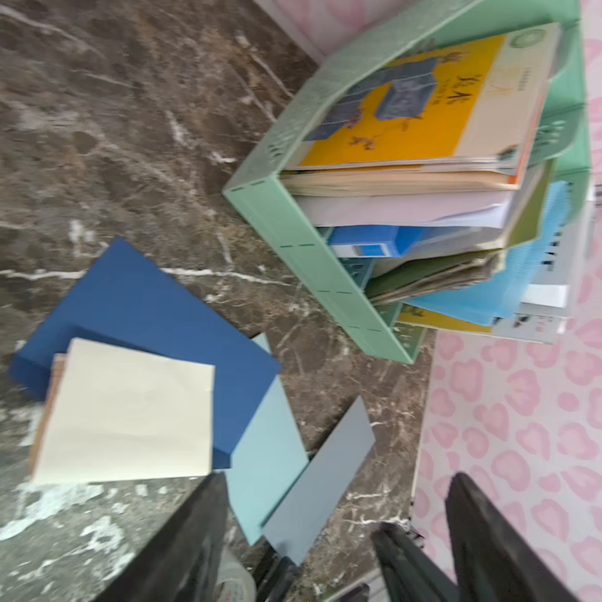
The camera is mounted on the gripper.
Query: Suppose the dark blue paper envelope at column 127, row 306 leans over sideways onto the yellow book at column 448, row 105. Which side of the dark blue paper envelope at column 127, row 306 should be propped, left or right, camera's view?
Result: right
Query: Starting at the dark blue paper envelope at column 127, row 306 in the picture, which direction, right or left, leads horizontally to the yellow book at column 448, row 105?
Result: right
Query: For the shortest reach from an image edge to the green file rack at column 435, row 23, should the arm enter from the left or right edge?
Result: right
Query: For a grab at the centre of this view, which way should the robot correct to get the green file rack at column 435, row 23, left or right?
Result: right
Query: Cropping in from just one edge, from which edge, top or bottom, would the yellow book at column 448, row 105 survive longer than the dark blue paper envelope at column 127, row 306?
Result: bottom
